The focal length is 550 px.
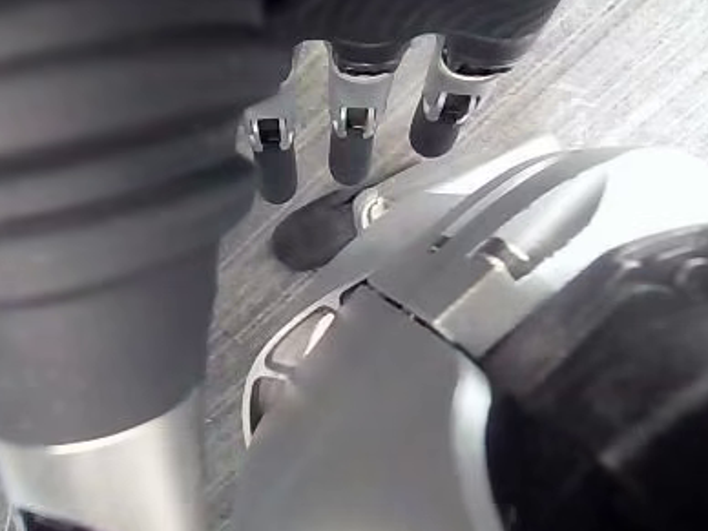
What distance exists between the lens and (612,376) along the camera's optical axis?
8.4cm

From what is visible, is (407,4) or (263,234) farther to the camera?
(263,234)

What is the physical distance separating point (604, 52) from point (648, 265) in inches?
20.67

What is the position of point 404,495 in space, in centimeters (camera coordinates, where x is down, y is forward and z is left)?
(2.9, 7.2, -0.6)

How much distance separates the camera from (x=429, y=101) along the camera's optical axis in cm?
18.7

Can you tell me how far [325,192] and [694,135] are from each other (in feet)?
1.127

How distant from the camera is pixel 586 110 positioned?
0.561 m

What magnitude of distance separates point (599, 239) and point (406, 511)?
72mm

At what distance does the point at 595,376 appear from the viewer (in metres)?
0.085

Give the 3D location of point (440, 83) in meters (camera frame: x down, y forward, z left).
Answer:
(-0.054, 0.169, -0.025)

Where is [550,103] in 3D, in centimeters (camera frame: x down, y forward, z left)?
(-15.3, 55.8, -18.1)

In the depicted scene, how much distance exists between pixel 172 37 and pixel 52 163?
1.4 centimetres

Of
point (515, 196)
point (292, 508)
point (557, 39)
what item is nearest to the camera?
point (292, 508)

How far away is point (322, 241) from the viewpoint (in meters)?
0.568

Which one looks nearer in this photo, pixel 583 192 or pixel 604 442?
pixel 604 442

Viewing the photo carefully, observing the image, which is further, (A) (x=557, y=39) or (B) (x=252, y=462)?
(A) (x=557, y=39)

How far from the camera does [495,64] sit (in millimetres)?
130

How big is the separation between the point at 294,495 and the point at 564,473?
1.38 inches

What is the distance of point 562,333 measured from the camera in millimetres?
94

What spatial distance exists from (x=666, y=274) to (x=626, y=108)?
52.9cm

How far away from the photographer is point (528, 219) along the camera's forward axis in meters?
0.121

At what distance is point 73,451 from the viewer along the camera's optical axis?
0.157ft

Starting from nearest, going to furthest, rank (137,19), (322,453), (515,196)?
(137,19)
(322,453)
(515,196)
